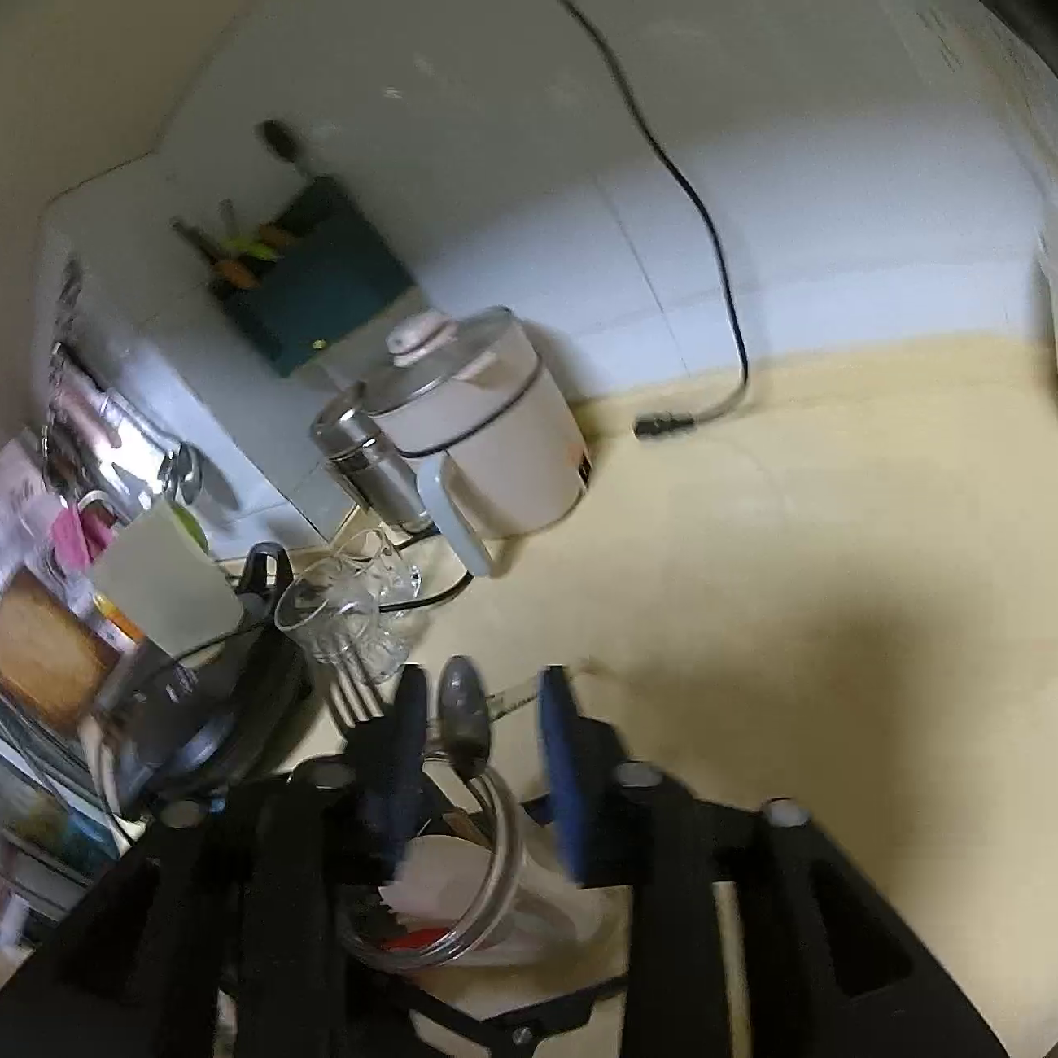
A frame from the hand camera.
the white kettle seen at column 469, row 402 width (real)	0.151 m.
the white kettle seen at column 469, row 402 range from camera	0.397 m.
